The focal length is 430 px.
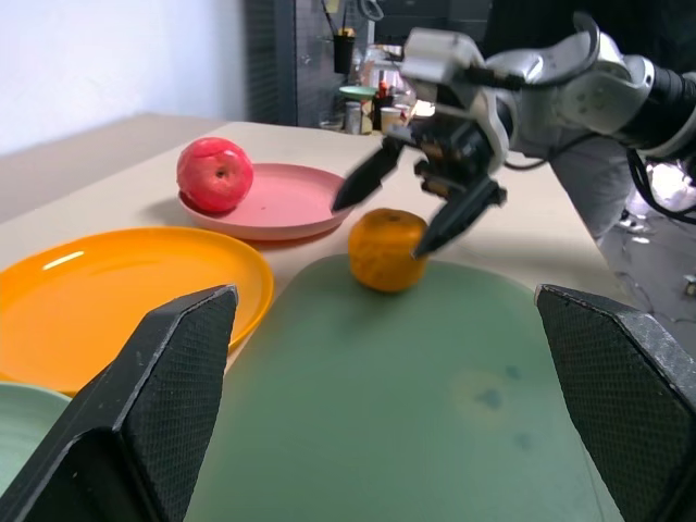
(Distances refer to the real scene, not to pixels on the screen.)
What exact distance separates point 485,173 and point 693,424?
0.858ft

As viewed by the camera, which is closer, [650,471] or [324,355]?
[650,471]

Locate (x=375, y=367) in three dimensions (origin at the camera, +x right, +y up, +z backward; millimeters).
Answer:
(18, -66, -270)

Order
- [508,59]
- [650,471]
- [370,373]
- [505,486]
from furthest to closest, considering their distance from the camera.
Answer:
1. [508,59]
2. [370,373]
3. [505,486]
4. [650,471]

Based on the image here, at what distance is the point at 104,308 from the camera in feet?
1.01

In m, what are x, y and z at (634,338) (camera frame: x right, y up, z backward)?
(0.046, -0.012, -0.069)

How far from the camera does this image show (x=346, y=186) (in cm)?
33.3

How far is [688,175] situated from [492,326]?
0.22 metres

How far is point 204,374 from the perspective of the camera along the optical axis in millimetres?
82

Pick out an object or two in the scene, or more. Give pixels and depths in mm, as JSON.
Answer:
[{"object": "yellow-orange fruit", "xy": [386, 249], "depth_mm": 318}]

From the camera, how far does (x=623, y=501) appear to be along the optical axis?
0.231 ft

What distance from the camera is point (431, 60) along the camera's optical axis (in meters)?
0.27

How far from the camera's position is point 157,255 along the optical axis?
0.37m

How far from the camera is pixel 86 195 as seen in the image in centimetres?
49.5

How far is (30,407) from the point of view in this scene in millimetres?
210

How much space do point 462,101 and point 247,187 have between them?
9.98 inches

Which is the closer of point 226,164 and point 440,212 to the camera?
point 440,212

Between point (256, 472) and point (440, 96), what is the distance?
251 millimetres
